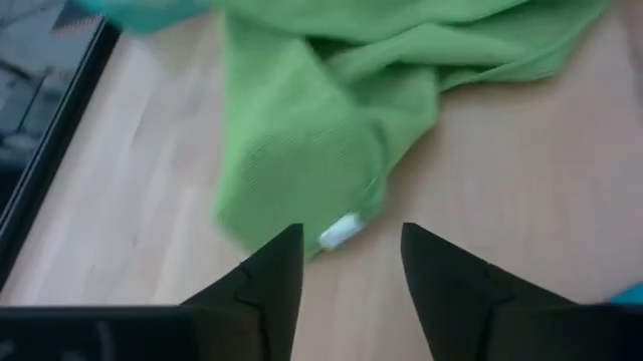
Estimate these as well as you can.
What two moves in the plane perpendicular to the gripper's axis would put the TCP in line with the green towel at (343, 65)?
right by 0.1 inches, up by 2.2 inches

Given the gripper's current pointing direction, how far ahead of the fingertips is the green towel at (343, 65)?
4.7 inches

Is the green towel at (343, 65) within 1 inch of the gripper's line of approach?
no

